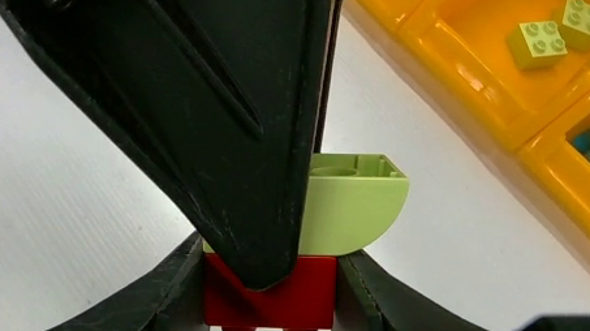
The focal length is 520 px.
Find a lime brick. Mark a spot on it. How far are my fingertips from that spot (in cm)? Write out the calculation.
Where the fingertips would meet: at (269, 243), depth ≈ 14.9 cm
Lime brick: at (538, 46), depth ≈ 38.4 cm
Forward = object depth - fingertip depth = 38.4 - 14.9 = 23.5 cm
Right of the fingertips ≈ 20.3 cm
Down from the fingertips ≈ -11.5 cm
Distance = √(forward² + right² + down²) = √(23.5² + 20.3² + (-11.5)²) = 33.1 cm
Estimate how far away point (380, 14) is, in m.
0.384
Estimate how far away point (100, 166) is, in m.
0.346
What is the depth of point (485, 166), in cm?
37.3
